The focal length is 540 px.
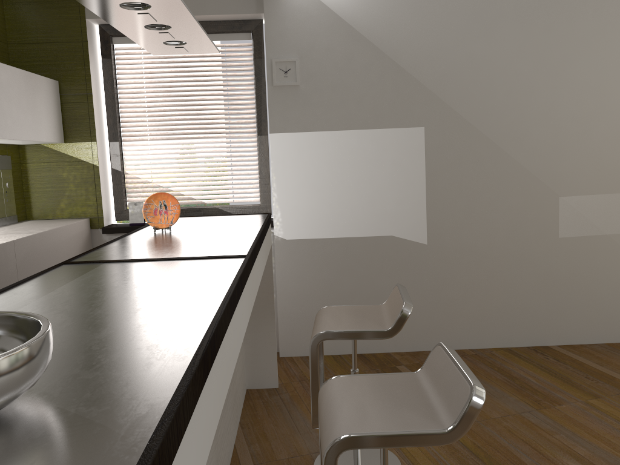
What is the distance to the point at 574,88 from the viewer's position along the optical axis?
378 cm

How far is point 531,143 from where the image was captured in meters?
3.83

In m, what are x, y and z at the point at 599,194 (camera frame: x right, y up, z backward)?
(2.09, 0.28, -3.89)

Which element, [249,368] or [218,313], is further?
[249,368]

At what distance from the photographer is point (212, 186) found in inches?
163

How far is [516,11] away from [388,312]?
2511 mm

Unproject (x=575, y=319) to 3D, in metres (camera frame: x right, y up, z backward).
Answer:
(1.99, -0.65, -4.02)

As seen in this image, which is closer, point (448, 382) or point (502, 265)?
point (448, 382)

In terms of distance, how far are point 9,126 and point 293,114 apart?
5.79ft

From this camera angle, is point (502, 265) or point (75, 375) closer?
point (75, 375)

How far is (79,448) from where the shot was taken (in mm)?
644

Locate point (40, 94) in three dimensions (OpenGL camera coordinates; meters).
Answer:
(-1.76, 0.90, -3.51)

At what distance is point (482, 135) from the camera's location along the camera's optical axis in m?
3.81

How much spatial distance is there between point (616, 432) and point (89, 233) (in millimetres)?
3540

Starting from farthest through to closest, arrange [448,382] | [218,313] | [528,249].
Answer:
1. [528,249]
2. [448,382]
3. [218,313]

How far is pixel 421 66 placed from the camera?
3737mm

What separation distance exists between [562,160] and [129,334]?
11.8 ft

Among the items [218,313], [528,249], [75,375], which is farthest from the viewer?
[528,249]

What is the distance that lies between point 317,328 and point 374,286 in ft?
5.44

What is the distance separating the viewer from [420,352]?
13.1ft

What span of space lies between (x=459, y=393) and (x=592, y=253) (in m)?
3.00

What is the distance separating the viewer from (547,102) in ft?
12.4

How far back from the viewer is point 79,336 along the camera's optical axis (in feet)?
3.50
